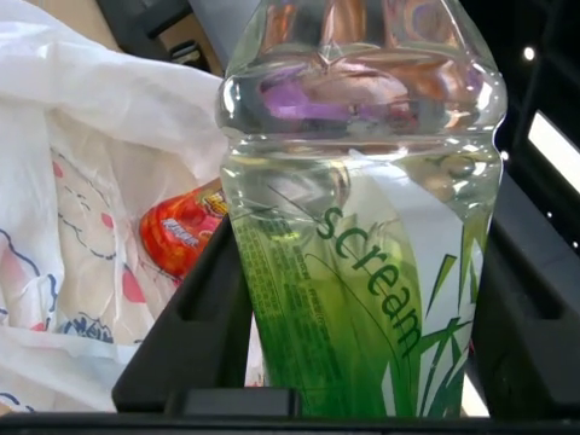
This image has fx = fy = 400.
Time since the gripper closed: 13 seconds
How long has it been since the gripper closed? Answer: 13 seconds
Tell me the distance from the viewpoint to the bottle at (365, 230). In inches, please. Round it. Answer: 3
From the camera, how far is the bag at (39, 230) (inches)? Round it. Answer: 9
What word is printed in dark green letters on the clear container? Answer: Scream
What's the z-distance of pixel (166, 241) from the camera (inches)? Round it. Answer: 13
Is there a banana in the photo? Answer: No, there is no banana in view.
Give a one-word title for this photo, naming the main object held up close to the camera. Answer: Bottle
